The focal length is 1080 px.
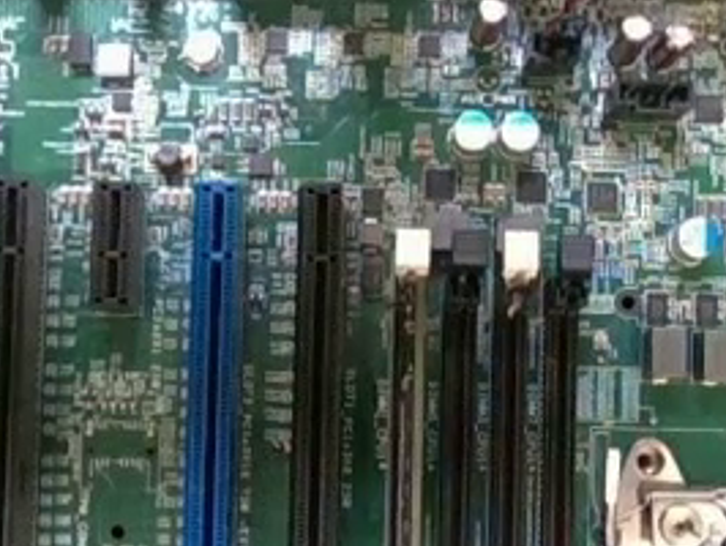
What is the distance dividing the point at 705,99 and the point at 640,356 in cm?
5.5

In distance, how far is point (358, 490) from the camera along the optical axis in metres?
0.213

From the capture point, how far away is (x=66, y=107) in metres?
0.225

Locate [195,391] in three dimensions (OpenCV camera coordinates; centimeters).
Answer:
(-3.3, 2.4, 21.0)

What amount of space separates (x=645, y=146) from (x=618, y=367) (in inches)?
1.81

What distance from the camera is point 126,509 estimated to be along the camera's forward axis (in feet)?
0.698

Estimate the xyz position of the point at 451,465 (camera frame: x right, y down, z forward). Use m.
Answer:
(0.018, 0.038, 0.212)

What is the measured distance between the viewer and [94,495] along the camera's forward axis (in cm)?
21.3

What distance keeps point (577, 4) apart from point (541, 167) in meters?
0.034

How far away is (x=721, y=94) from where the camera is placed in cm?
22.7

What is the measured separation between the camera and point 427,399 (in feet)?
0.705

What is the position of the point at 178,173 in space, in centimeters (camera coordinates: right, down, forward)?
(-3.8, -2.0, 22.4)

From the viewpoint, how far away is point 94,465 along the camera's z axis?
0.703 feet

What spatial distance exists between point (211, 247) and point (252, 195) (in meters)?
0.016

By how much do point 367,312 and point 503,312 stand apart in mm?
27

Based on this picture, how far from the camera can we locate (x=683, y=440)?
0.215 metres

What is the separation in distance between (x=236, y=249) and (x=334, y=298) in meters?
0.022

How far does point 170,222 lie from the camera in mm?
222
